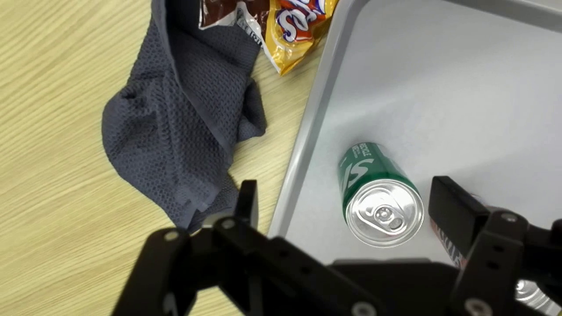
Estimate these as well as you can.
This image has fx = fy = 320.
Question: I want to know how far pixel (286, 66) is from the camera. [inches]
Answer: 11.5 inches.

Question: I want to know how far pixel (304, 249) is from the camera. [inches]
Answer: 14.3 inches.

Question: I want to know how far pixel (472, 278) is from the camera. [inches]
Answer: 3.2 inches.

Question: I want to know how far pixel (284, 240) is from the camera. [inches]
Answer: 3.9 inches.

